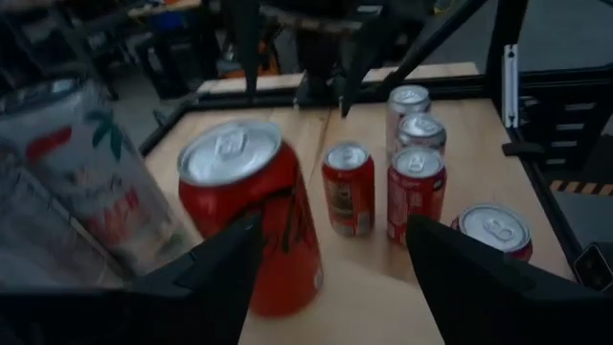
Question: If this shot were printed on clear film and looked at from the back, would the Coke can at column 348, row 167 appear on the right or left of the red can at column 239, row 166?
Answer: left

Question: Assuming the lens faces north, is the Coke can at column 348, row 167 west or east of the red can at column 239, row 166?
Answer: east

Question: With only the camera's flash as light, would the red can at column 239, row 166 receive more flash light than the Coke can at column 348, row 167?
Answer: yes

